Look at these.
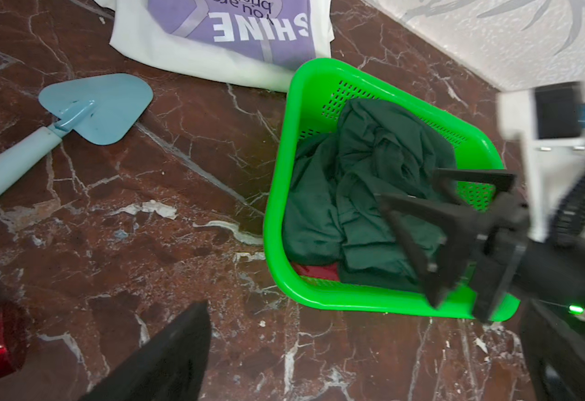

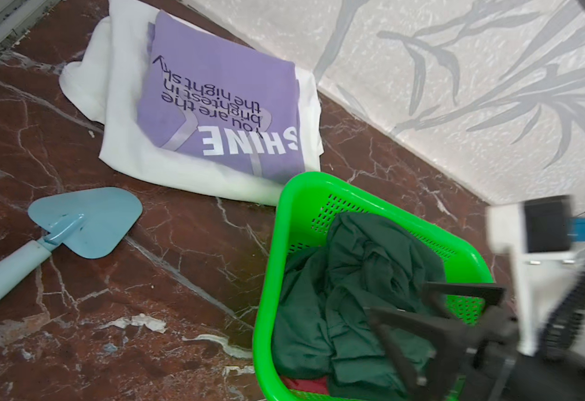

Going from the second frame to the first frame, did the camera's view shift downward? yes
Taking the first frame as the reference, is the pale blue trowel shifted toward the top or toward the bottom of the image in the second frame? toward the bottom
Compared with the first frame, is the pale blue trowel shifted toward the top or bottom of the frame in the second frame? bottom
